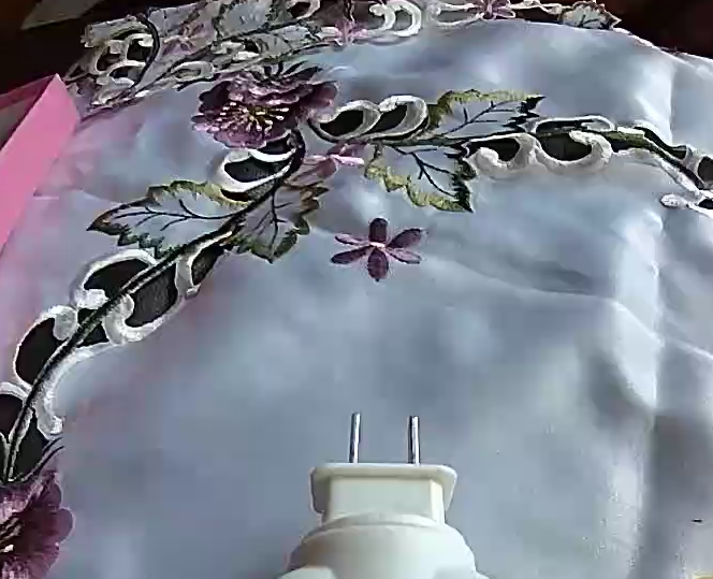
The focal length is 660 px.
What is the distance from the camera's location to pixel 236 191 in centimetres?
24.7

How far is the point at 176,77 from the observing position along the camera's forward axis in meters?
0.33

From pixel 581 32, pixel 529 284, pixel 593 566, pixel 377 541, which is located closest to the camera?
pixel 377 541

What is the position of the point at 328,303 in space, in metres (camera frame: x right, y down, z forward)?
(-0.008, 0.004, 0.188)

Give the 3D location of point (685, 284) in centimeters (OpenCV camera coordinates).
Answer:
(9.8, -0.7, 18.3)

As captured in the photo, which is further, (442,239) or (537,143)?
(537,143)

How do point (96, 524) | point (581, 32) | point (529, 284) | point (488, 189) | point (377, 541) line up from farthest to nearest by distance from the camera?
point (581, 32)
point (488, 189)
point (529, 284)
point (96, 524)
point (377, 541)

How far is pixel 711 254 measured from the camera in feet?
0.63

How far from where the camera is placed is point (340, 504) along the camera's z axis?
11.3cm

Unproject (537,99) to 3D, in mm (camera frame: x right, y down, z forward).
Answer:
(73, -83, 263)

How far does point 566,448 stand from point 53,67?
1.389 ft

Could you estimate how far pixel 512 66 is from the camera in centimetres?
28.6

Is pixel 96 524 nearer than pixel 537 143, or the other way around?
pixel 96 524

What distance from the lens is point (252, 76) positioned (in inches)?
12.26

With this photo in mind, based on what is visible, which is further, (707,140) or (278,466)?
(707,140)

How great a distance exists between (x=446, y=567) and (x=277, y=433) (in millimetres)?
72

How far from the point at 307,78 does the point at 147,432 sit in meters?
0.20

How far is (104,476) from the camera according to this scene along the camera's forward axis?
6.30 inches

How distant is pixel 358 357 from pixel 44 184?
7.30 inches

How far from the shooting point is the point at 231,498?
0.15 metres

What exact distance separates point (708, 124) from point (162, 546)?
0.848 ft

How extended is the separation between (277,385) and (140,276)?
0.259 ft

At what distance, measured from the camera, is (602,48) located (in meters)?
0.30
